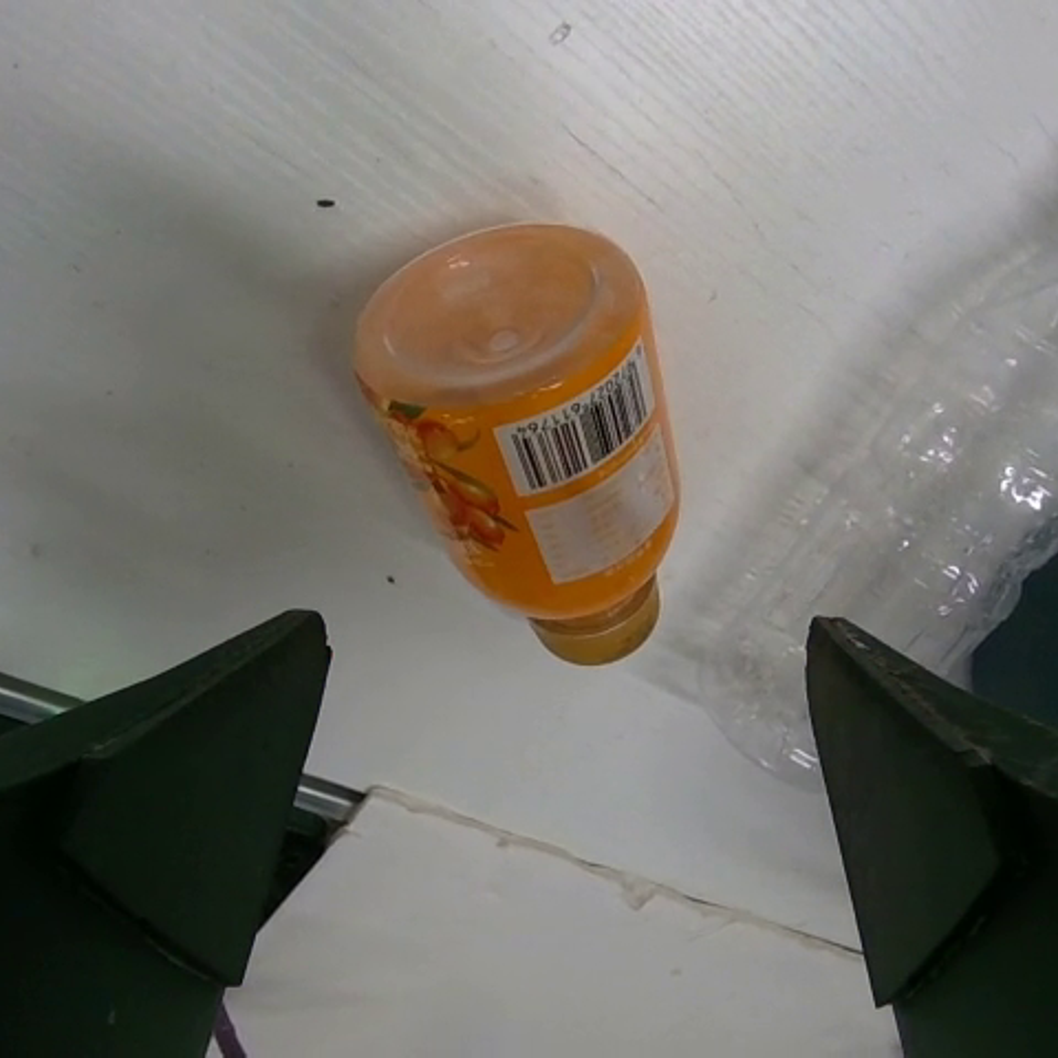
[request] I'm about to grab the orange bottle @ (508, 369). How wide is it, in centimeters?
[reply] 5.6cm
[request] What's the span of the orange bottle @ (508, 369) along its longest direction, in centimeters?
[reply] 11.7cm
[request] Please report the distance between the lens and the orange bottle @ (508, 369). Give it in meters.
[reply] 0.166m
